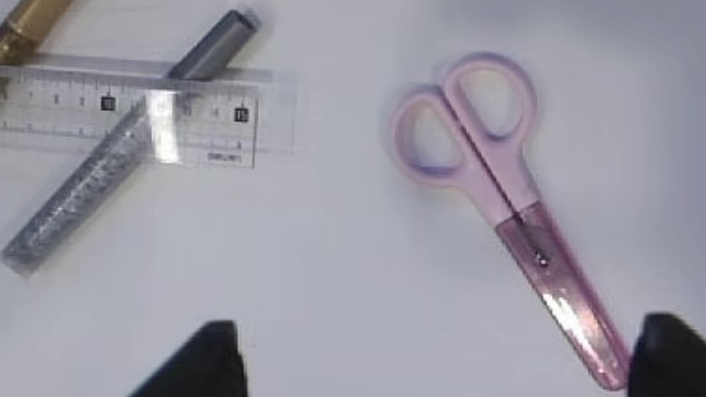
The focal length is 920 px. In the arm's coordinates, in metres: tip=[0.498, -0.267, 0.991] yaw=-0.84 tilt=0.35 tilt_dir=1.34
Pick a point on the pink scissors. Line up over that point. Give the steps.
Pink scissors: at (502, 186)
Where the gripper would land: (538, 145)
Gap right in the picture ≈ -0.011 m
Gap up in the picture ≈ -0.013 m
Picture right, in the arm's axes = (cos(yaw), sin(yaw)) = (cos(-0.84), sin(-0.84)) = (0.667, -0.745)
Picture up, in the arm's axes = (-sin(yaw), cos(yaw)) = (0.745, 0.667)
Move = gap right × picture right + gap up × picture up = -0.011 × (0.667, -0.745) + (-0.013) × (0.745, 0.667) = (-0.017, 0.000) m
Goal = tip + move = (0.498, -0.267) + (-0.017, 0.000) = (0.481, -0.267) m
Distance to move = √((-0.017)² + 0.000²) = 0.017 m
Lined up before the move (within 0.02 m)? 0.017 < 0.02, so yes
